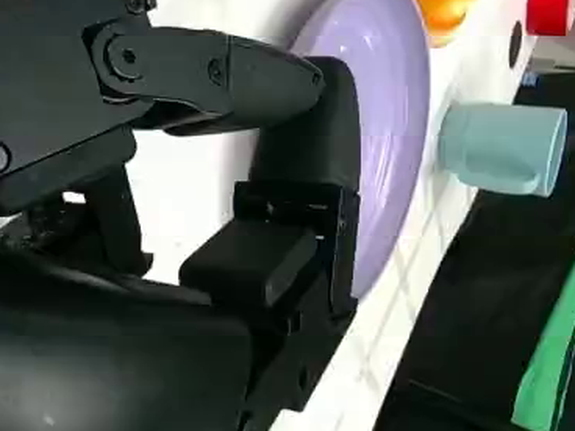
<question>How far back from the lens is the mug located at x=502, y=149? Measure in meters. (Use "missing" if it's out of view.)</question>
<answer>0.529</answer>
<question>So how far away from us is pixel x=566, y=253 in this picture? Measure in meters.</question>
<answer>0.975</answer>
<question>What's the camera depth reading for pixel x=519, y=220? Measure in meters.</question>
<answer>1.030</answer>
